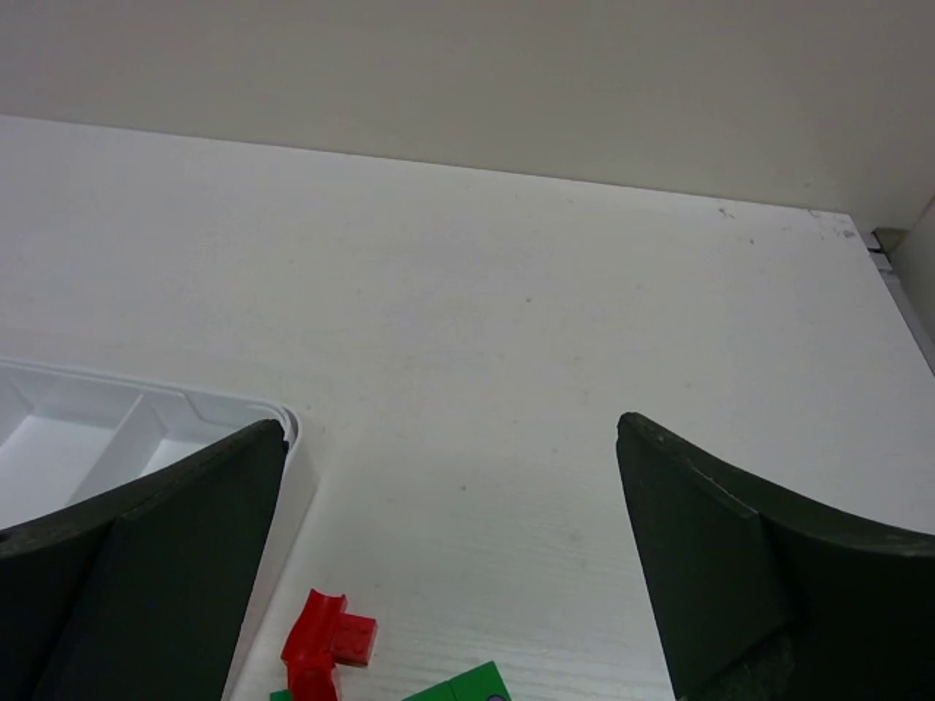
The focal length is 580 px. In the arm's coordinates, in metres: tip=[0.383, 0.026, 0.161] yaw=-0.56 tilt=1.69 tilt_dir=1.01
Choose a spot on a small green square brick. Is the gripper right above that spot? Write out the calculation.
Small green square brick: at (485, 675)
Going straight down, the gripper lands at: (447, 640)
Error right in the picture ≈ 0.014 m
Error up in the picture ≈ -0.019 m
Picture right, in the arm's axes = (cos(yaw), sin(yaw)) = (cos(-0.56), sin(-0.56)) = (0.847, -0.531)
Picture up, in the arm's axes = (-sin(yaw), cos(yaw)) = (0.531, 0.847)
Move = error right × picture right + error up × picture up = 0.014 × (0.847, -0.531) + (-0.019) × (0.531, 0.847) = (0.002, -0.024) m
New position = tip + move = (0.383, 0.026) + (0.002, -0.024) = (0.385, 0.002) m
Distance to move = √(0.002² + (-0.024)²) = 0.024 m
Lined up (within 0.02 m)? 0.024 ≥ 0.02, so no
